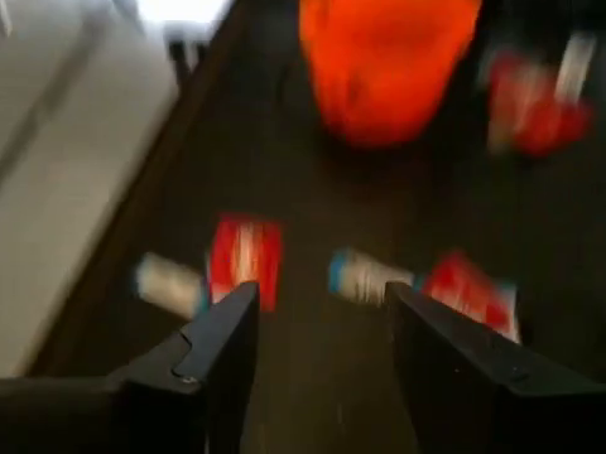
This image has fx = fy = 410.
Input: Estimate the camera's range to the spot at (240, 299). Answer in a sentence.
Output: From the lens, the spot at (240, 299) is about 9.1 cm away.
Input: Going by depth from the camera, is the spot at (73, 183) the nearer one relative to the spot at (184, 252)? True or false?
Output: False.
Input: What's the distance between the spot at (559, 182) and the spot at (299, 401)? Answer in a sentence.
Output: Going straight from the spot at (559, 182) to the spot at (299, 401) covers 36.8 cm.
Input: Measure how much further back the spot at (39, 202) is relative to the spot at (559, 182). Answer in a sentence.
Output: The distance from the camera to the spot at (39, 202) exceeds that to the spot at (559, 182) by 108.6 cm.
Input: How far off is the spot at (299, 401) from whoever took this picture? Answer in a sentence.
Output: From where the picture was taken, the spot at (299, 401) is about 38.8 cm away.
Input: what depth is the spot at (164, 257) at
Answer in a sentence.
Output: In this image, the depth of the spot at (164, 257) is roughly 46.0 cm.
